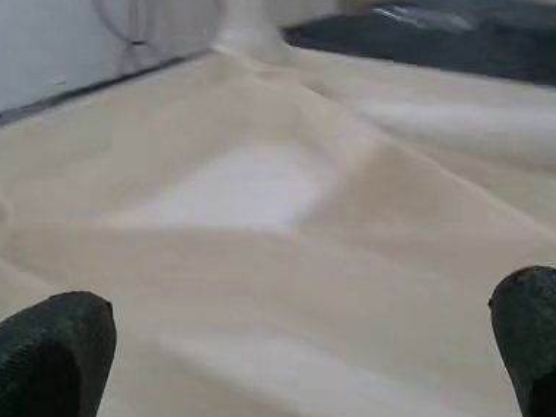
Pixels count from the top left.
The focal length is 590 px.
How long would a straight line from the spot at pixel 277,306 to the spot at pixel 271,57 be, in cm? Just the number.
29.9
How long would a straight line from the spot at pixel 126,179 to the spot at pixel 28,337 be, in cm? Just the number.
23.1
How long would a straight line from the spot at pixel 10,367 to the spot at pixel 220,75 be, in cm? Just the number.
37.1
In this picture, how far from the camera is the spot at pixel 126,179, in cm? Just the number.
30.0
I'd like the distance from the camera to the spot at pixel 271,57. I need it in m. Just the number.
0.457
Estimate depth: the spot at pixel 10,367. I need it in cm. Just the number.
6.9
